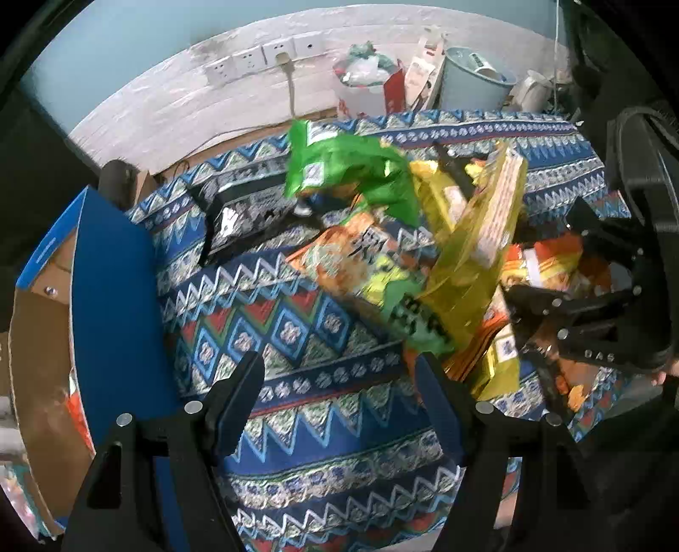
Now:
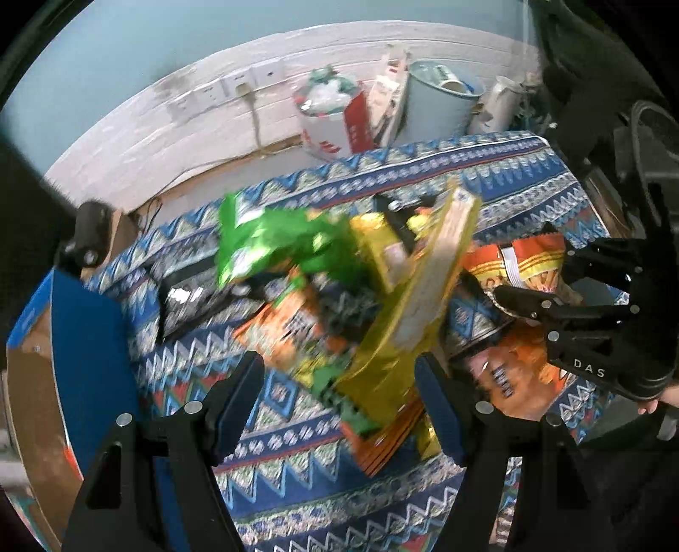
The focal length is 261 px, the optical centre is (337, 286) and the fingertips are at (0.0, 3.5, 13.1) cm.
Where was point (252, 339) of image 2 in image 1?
[312, 260]
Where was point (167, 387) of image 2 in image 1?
[202, 315]
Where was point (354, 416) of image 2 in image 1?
[429, 335]
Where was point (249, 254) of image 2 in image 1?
[324, 167]
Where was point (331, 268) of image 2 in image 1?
[395, 199]
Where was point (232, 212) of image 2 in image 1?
[303, 134]
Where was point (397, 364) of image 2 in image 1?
[478, 278]
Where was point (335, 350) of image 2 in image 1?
[409, 265]
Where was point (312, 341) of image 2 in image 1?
[386, 255]
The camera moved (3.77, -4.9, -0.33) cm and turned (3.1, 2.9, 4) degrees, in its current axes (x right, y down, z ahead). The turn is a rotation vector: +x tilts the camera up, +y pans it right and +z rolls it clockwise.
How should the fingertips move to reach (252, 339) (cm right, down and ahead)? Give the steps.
Match in image 1: (312, 260)
Lens distortion: small
Without the rotation = (312, 260) rotated by (-3.1, -2.9, -4) degrees = (297, 276)
Parallax in y = 276 - 339 = -63 px
Pixels from centre = 276 - 286 = -10 px
Depth = (focal length · move down - pixels from centre · move ahead) / parallax = (261 · (-4.9) - (-10) · (-0.33)) / (-63) = (-1278.9 - 3.3) / (-63) = -1282.2 / (-63) = 20.4 cm
Right of the camera ≈ -7.0 cm
Down from the camera ≈ 4.4 cm
From the fingertips = (right, down, depth) - fingertips = (-7.0, 4.4, 20.4) - (0.0, 3.5, 13.1) = (-7.0, 0.9, 7.3) cm
Between the fingers? no
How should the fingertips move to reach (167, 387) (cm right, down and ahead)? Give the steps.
Match in image 1: (202, 315)
Lens distortion: too large to triangulate
Depth ≈ 19.1 cm
Right of the camera ≈ -15.8 cm
Down from the camera ≈ 9.3 cm
From the fingertips = (right, down, depth) - fingertips = (-15.8, 9.3, 19.1) - (0.0, 3.5, 13.1) = (-15.8, 5.8, 6.0) cm
Between the fingers? no
